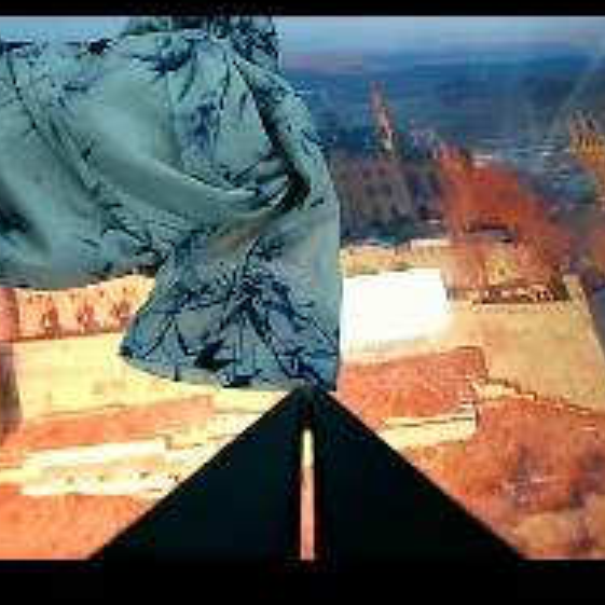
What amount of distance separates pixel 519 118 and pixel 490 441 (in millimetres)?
299

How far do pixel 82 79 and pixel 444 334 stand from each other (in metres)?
0.321

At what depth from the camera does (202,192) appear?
0.545m

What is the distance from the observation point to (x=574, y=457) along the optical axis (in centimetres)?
57.1

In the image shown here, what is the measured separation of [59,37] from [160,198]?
17.2 cm

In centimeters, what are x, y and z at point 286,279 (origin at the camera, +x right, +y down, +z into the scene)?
(-1.2, -1.7, 57.5)

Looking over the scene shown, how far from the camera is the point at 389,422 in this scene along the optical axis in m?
0.552

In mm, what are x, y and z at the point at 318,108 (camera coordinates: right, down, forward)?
(14, -163, 650)

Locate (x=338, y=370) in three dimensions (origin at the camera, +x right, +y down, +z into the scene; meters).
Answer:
(0.025, 0.049, 0.559)

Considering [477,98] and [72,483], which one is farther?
[477,98]

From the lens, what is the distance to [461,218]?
635 millimetres

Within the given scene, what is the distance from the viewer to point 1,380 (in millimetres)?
507

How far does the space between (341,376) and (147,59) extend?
0.262 m

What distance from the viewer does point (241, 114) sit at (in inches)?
21.77

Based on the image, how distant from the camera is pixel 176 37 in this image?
548 millimetres

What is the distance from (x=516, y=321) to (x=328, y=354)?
0.517 ft

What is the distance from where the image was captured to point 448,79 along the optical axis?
0.693 metres

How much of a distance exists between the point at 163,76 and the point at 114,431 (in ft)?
0.810

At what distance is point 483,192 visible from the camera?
65.1 cm
